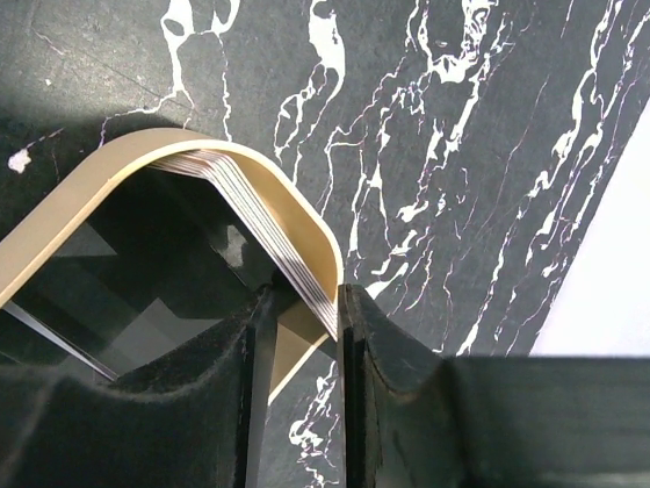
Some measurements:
Is the spot at (37, 142) set back farther from the camera than the spot at (462, 324)? Answer: No.
Is the spot at (579, 144) set back farther from the camera than the spot at (52, 347)? Answer: Yes.
Is the spot at (605, 272) set back farther from the camera than the spot at (13, 169)? Answer: Yes.
How far off is the spot at (209, 299) from whoever took this picture (millimetres)? Answer: 191
